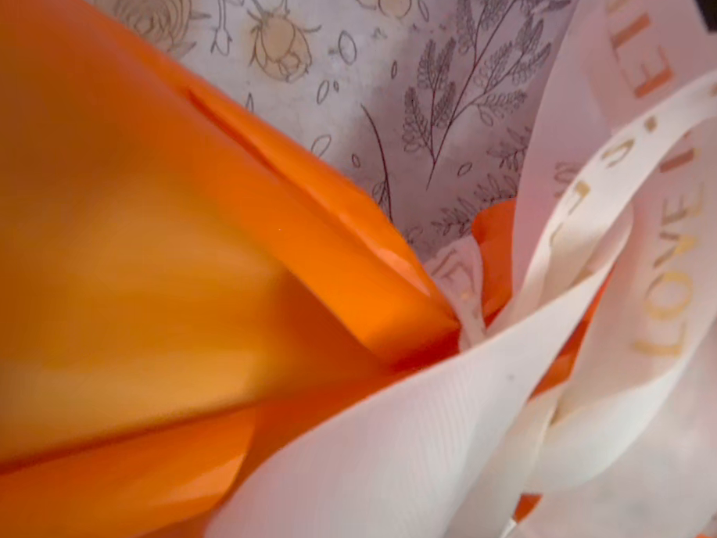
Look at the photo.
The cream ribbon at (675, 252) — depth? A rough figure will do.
3 inches.
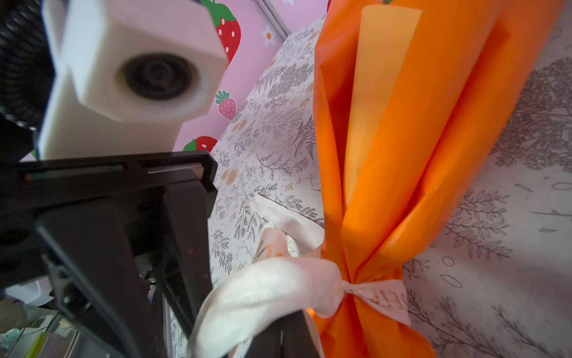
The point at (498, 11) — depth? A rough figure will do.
3 inches.
